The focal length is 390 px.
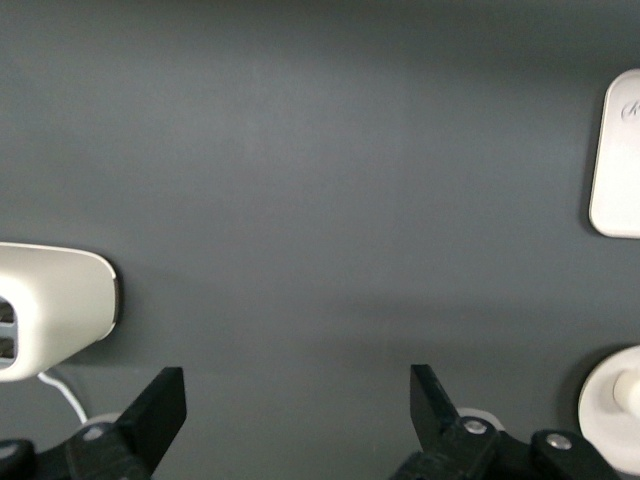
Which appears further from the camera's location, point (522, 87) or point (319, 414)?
point (319, 414)

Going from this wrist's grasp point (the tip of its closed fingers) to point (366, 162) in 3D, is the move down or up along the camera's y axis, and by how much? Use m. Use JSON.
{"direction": "up", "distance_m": 0.177}

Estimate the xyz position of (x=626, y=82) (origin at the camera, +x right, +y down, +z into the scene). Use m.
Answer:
(0.407, -0.217, 0.516)

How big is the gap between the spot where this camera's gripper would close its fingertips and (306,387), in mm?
453

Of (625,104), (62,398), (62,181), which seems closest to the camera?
(625,104)

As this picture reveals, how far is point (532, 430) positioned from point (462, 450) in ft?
2.009

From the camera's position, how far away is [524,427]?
585mm

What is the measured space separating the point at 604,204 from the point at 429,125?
0.268 meters

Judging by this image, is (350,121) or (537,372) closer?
(350,121)

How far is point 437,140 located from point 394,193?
9.4cm

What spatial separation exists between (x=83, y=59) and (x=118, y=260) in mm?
289

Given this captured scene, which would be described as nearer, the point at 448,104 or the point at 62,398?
the point at 448,104

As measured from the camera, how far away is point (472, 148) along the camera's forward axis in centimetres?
53.9

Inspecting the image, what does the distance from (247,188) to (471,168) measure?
318mm

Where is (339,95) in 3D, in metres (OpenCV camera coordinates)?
(0.023, -0.206, 0.536)

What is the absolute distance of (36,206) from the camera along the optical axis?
0.570 m

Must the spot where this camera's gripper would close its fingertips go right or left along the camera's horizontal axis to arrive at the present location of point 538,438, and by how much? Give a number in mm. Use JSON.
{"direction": "right", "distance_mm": 66}

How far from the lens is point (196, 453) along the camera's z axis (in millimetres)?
610

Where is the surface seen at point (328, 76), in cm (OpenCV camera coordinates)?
(0.7, -23.2, 53.4)

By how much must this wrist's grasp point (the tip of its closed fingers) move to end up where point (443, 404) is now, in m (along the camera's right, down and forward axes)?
(0.047, -0.013, -0.046)

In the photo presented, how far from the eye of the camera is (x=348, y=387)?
587 millimetres

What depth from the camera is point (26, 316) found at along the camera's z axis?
0.423m

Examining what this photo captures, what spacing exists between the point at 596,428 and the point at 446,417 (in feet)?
2.065

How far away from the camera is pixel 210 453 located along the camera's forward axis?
609mm

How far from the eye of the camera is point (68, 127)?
1.818ft

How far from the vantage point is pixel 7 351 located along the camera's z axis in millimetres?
441

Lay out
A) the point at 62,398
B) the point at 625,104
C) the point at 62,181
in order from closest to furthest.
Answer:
the point at 625,104, the point at 62,181, the point at 62,398
